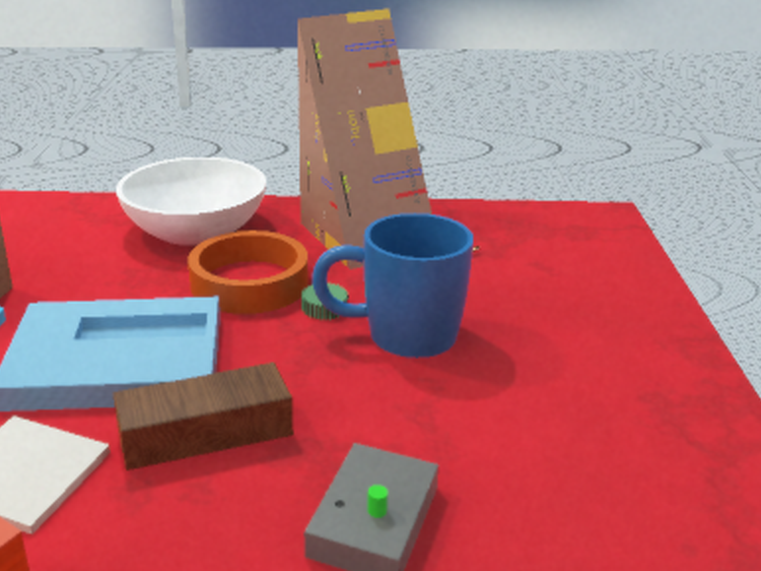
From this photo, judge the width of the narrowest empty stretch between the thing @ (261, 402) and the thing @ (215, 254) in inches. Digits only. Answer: 4.2
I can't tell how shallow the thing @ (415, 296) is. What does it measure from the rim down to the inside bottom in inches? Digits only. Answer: 2.9
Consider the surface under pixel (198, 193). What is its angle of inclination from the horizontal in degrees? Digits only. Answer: 46
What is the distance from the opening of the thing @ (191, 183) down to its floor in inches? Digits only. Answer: 1.6
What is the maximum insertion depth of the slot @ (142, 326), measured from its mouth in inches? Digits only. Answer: 0.4
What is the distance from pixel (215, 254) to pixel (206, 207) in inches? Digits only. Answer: 4.4
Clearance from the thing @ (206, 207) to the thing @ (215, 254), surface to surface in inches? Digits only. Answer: 0.4
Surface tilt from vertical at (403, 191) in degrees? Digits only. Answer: 28
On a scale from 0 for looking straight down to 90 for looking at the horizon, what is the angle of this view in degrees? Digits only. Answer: 61
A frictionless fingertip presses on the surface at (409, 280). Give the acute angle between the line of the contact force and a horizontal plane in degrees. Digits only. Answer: 1
